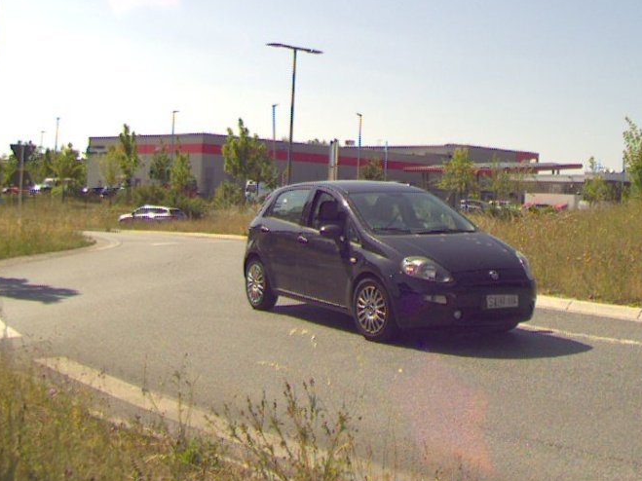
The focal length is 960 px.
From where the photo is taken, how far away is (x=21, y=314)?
987cm

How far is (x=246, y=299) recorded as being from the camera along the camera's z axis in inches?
455

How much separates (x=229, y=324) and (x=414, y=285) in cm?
189

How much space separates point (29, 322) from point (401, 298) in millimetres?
3610

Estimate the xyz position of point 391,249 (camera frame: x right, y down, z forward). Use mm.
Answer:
(674, 75, 9245)

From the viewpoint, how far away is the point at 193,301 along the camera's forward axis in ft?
37.1

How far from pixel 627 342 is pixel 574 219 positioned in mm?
9323

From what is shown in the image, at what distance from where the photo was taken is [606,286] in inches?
473

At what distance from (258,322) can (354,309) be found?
992 millimetres

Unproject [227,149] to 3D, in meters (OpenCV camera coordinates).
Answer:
(-6.53, -6.19, 66.91)

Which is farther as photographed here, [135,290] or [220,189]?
[220,189]

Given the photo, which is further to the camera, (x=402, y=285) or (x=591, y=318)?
(x=591, y=318)

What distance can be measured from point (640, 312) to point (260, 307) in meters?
4.25

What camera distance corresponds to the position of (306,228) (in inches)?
395

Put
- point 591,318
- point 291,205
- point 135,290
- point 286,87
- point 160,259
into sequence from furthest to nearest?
point 286,87
point 160,259
point 135,290
point 291,205
point 591,318

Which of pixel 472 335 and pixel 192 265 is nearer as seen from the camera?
pixel 472 335

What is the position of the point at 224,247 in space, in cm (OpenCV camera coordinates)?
(-119, 8, 1186)

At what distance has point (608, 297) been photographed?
11.2 meters

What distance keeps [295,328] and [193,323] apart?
98 cm

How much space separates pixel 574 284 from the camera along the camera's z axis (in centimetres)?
1237

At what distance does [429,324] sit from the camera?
9471 mm

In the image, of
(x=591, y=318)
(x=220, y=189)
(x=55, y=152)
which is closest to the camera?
(x=591, y=318)

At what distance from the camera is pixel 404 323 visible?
9676 millimetres
